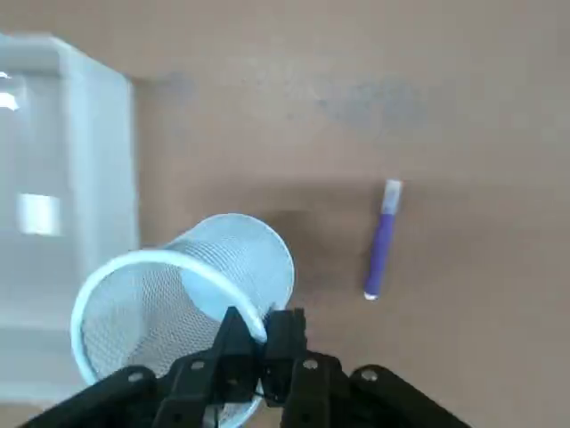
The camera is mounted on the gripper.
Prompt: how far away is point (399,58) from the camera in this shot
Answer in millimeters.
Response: 327 millimeters

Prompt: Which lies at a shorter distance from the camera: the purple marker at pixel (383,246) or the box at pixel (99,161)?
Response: the box

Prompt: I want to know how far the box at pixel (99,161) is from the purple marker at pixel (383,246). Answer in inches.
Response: 11.1 inches

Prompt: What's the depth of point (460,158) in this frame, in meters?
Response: 0.343 meters

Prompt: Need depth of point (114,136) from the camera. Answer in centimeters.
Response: 32.2 centimeters

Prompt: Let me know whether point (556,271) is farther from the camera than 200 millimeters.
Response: yes

